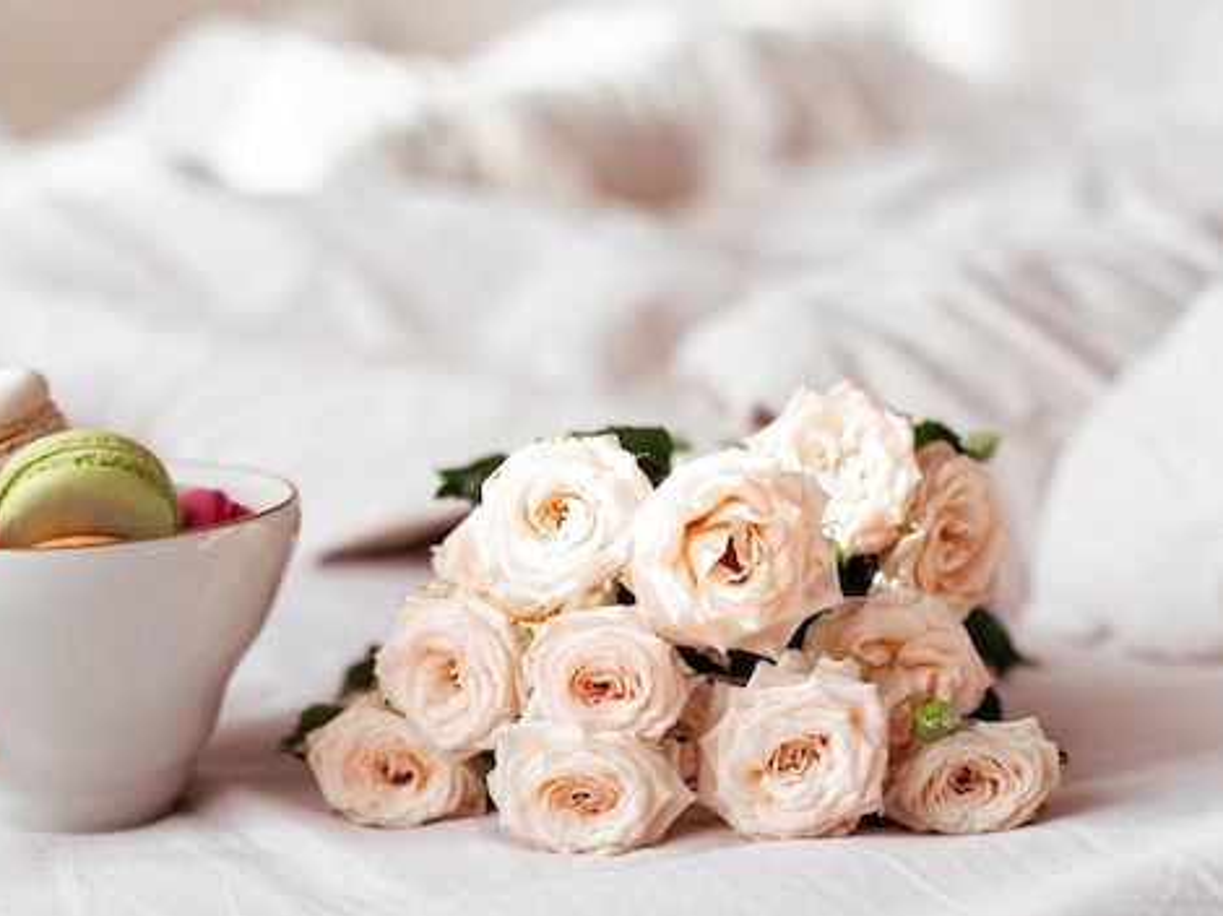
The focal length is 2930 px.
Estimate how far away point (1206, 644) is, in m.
0.75
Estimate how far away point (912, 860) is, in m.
0.60
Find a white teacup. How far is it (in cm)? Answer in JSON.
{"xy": [61, 651], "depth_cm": 61.6}
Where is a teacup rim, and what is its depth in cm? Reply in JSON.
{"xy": [118, 545], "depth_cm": 60.8}
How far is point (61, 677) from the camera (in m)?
0.62
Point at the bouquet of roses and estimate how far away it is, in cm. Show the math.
Pixel: (701, 644)
Edges: (300, 722), (992, 597)
Size in pixels = √((992 − 300)² + (722 − 597)²) = 703 px
Actual size ≈ 14.9 cm
Depth = focal length × actual size ÷ size in pixels = 2930 × 14.9 ÷ 703 = 62.1 cm
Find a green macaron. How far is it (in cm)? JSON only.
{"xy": [81, 490], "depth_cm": 61.6}
